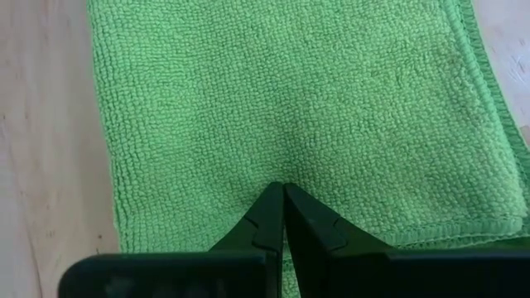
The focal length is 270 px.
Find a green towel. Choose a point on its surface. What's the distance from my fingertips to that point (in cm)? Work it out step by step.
Where the fingertips would meet: pixel (289, 194), depth ≈ 10.9 cm
Green towel: pixel (330, 95), depth ≈ 11.1 cm
Forward = object depth - fingertip depth = 11.1 - 10.9 = 0.2 cm
Right of the fingertips ≈ 1.7 cm
Down from the fingertips ≈ -4.0 cm
Straight-line distance = sqrt(forward^2 + right^2 + down^2) = sqrt(0.2^2 + 1.7^2 + (-4.0)^2) = 4.4 cm
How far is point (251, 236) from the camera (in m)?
0.06
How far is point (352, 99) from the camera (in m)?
0.11
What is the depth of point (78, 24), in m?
0.13
